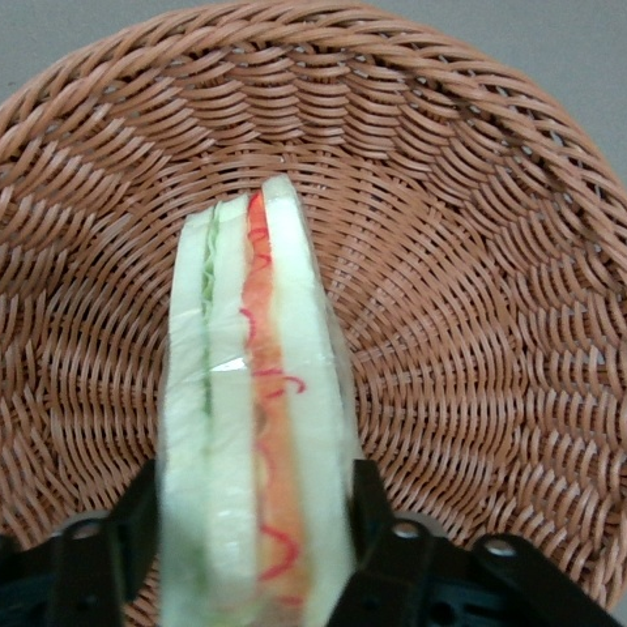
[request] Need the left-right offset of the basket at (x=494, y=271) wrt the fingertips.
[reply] 95 mm right, more or less.
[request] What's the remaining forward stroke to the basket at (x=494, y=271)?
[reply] 64 mm from the fingertips.
